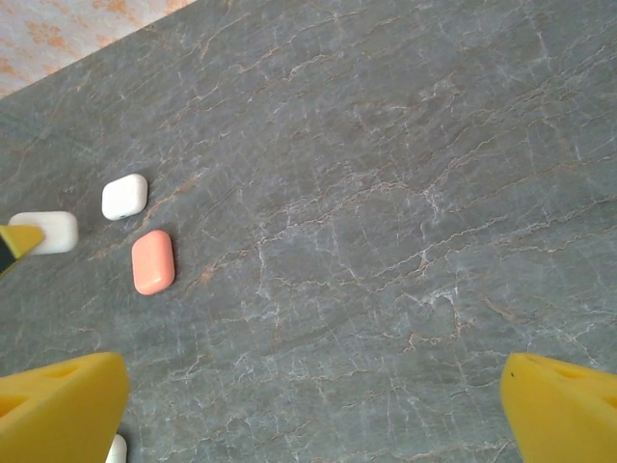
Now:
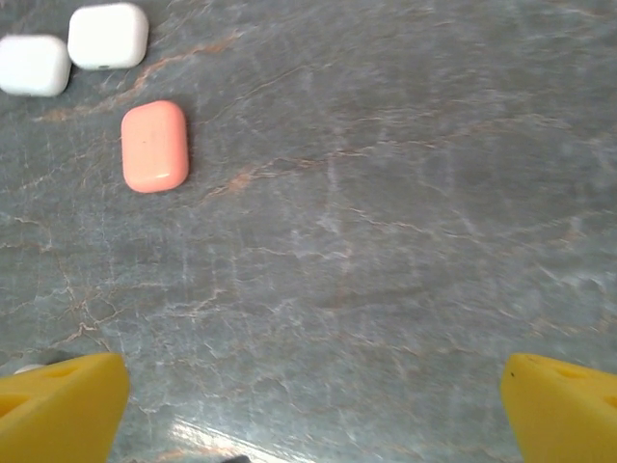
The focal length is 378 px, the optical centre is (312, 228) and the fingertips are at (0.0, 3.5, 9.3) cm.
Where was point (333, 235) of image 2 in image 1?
[266, 300]
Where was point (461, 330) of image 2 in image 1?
[359, 355]
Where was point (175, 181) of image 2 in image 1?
[166, 282]
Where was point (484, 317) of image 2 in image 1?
[373, 342]
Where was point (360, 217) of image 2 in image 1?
[282, 283]
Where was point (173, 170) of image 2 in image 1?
[163, 275]
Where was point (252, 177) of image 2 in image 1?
[213, 270]
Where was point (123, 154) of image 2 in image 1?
[134, 271]
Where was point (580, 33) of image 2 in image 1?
[402, 120]
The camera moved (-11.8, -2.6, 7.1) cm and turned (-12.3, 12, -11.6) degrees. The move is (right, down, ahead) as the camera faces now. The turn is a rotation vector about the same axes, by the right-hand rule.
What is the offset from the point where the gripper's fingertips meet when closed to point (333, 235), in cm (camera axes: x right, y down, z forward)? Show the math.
Same point in image 1: (266, 300)
Lens distortion: small
Corrected for the turn = (266, 300) rotated by (12.3, -12, 11.6) degrees = (178, 201)
Disparity in x = 178 - 333 = -155 px
Pixels from centre = 178 - 312 = -134 px
Depth = (focal length * move right - pixels from centre * move ahead) / disparity = (378 * (-11.8) - (-134) * 7.1) / (-155) = (-4460.4 - (-951.4)) / (-155) = -3509 / (-155) = 22.6 cm
Right of the camera = (x - centre x) * depth / focal length = (333 - 312) * 22.6 / 378 = 1.3 cm
Down from the camera = (y - centre y) * depth / focal length = (235 - 228) * 22.6 / 378 = 0.4 cm
Offset = (right, down, depth) - fingertips = (1.3, 0.4, 22.6) - (0.0, 3.5, 9.3) = (1.3, -3.1, 13.3) cm
Between the fingers? no
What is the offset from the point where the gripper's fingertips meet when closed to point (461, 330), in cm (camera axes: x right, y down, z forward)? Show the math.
Same point in image 1: (359, 355)
Lens distortion: small
Corrected for the turn = (359, 355) rotated by (12.3, -12, 11.6) degrees = (262, 269)
Disparity in x = 262 - 461 = -199 px
Pixels from centre = 262 - 312 = -50 px
Depth = (focal length * move right - pixels from centre * move ahead) / disparity = (378 * (-11.8) - (-50) * 7.1) / (-199) = (-4460.4 - (-355)) / (-199) = -4105.4 / (-199) = 20.6 cm
Right of the camera = (x - centre x) * depth / focal length = (461 - 312) * 20.6 / 378 = 8.1 cm
Down from the camera = (y - centre y) * depth / focal length = (330 - 228) * 20.6 / 378 = 5.6 cm
Offset = (right, down, depth) - fingertips = (8.1, 5.6, 20.6) - (0.0, 3.5, 9.3) = (8.1, 2.1, 11.3) cm
Between the fingers? no
